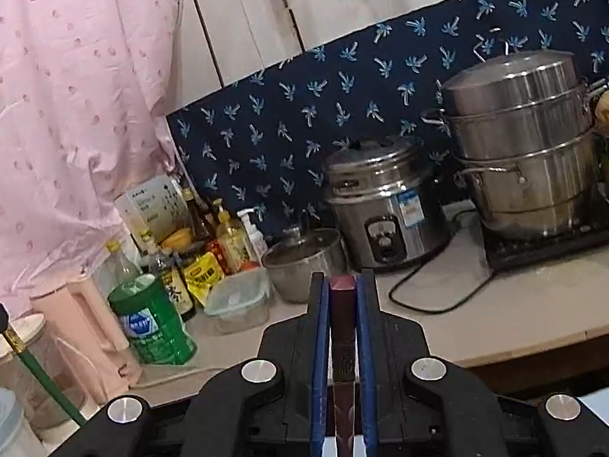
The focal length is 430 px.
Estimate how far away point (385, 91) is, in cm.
108.1
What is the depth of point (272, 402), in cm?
7.1
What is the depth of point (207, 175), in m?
1.295
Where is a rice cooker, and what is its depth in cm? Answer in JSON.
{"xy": [390, 216], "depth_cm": 87.7}
